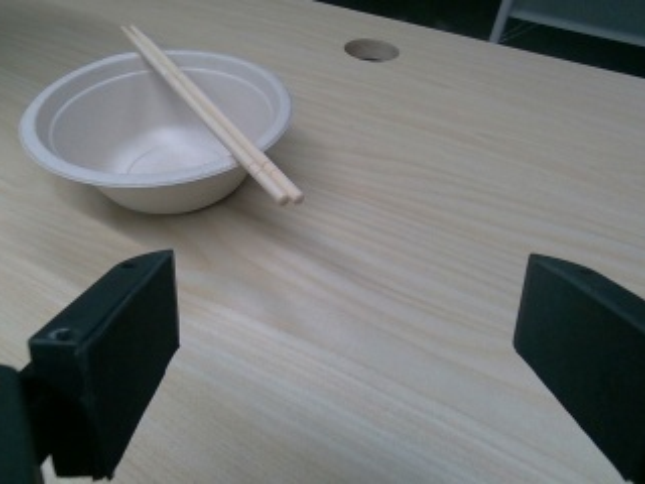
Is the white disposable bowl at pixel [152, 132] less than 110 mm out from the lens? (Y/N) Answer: N
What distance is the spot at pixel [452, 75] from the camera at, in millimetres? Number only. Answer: 371
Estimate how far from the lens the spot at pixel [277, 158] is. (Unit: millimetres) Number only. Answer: 272
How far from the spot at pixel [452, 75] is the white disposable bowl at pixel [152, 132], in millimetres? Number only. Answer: 248
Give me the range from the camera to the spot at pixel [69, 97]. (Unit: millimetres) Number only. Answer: 233
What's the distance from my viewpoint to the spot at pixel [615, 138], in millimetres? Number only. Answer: 320
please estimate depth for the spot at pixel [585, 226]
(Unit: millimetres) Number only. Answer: 250
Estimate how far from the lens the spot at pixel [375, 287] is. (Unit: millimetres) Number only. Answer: 208
